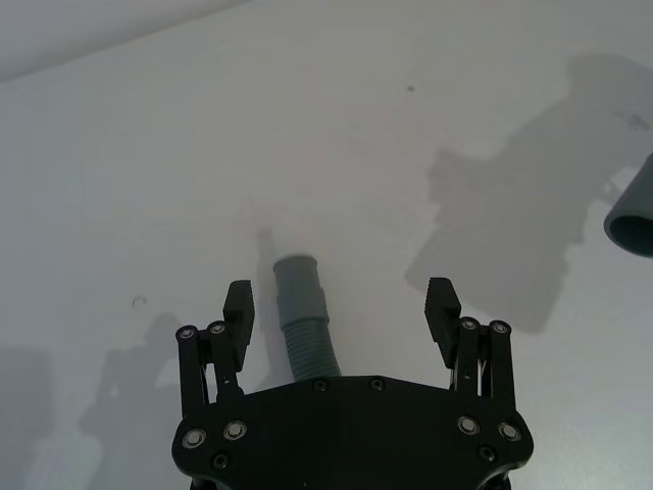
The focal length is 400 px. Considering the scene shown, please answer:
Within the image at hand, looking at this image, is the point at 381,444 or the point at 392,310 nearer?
the point at 381,444

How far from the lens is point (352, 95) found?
1.087ft

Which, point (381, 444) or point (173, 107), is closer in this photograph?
point (381, 444)

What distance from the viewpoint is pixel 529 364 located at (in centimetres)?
22.7

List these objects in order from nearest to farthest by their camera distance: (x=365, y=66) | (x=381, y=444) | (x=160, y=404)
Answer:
(x=381, y=444), (x=160, y=404), (x=365, y=66)

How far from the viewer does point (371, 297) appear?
0.816 ft

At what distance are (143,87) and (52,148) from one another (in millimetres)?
85

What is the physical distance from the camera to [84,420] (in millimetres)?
213

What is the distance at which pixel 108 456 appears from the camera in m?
0.206

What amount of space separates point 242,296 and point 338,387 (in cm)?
6.2

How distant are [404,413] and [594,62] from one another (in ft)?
1.242

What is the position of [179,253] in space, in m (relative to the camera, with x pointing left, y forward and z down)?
(0.096, 0.264, 0.005)

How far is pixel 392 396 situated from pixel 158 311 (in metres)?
0.178

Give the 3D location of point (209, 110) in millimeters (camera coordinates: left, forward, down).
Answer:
(93, 321, -108)

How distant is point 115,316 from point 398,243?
18.3cm

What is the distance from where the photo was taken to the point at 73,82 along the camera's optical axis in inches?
12.80

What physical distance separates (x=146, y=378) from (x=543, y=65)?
0.391 meters

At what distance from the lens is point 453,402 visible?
0.370ft

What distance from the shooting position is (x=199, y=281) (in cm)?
25.6

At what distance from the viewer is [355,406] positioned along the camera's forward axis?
0.112 meters

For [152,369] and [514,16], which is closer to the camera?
[152,369]

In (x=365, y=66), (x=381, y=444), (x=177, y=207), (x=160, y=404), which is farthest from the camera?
(x=365, y=66)

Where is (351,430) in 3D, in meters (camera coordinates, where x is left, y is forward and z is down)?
(-0.007, 0.106, 0.049)
